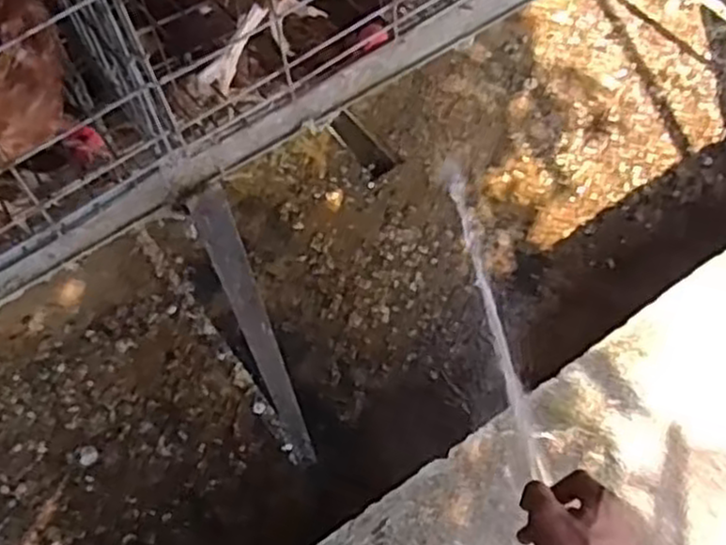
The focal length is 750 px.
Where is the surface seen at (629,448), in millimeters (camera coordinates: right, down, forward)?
(492, 325, 1414)

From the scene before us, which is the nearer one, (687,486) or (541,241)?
(687,486)

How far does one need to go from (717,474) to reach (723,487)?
0.024 meters

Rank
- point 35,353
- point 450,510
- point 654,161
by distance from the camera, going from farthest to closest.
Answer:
point 654,161 → point 35,353 → point 450,510

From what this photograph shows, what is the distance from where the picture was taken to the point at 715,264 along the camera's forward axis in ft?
5.119

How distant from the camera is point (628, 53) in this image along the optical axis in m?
2.540

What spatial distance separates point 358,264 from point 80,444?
0.892m

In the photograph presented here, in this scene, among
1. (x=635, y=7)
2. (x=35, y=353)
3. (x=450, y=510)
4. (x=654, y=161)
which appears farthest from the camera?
(x=635, y=7)

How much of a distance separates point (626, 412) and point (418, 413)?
613 mm

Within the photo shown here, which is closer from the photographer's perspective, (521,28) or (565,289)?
(565,289)

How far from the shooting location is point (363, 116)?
2.542m

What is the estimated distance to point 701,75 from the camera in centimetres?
246.9

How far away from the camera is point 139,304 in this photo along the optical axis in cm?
213.5

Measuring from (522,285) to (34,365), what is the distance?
136.4 centimetres

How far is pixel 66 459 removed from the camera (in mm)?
1866

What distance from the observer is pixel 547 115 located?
7.935 feet

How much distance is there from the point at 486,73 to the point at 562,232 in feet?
2.280

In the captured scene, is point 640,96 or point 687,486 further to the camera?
point 640,96

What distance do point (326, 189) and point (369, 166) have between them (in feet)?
0.554

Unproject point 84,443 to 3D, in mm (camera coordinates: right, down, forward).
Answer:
(-707, 432, 1882)

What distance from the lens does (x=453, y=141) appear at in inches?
94.97

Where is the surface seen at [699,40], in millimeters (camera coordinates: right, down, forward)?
(1122, -774, 2569)

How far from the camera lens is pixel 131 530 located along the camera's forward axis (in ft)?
5.758
